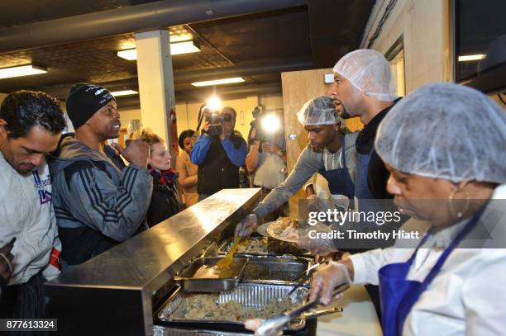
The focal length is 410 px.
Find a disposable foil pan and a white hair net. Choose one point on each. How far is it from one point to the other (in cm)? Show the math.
Disposable foil pan: pixel (241, 297), depth ≈ 154.2 cm
White hair net: pixel (368, 73), depth ≈ 165.7 cm
Offset in the image plane ≈ 100.5 cm
Depth offset = 165.7 − 154.2 = 11.5 cm
Total distance = √(offset in the image plane² + depth offset²) = √(100.5² + 11.5²) = 101.2 cm
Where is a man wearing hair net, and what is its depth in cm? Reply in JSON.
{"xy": [368, 106], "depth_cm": 168.5}
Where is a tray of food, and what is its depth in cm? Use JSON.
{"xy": [262, 248], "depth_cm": 196.3}
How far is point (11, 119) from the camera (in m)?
1.426
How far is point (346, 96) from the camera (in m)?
1.724
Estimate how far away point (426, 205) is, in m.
0.983
